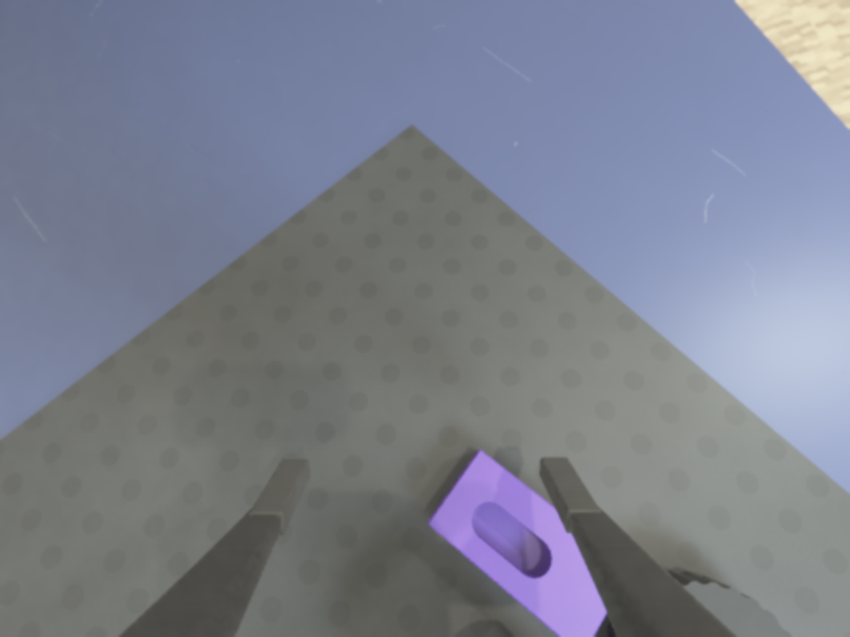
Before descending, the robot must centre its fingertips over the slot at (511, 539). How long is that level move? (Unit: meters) Around 0.040 meters.
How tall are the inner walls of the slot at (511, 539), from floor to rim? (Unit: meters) Around 0.008 meters.
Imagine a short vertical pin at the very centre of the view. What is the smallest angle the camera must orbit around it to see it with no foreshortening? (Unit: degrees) Around 71°.
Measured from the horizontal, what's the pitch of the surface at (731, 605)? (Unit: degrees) Around 0°.
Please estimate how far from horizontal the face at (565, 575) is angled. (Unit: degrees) Around 0°.
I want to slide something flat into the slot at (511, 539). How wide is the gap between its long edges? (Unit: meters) Around 0.014 meters.
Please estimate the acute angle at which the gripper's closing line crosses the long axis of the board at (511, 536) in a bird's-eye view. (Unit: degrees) Around 38°.
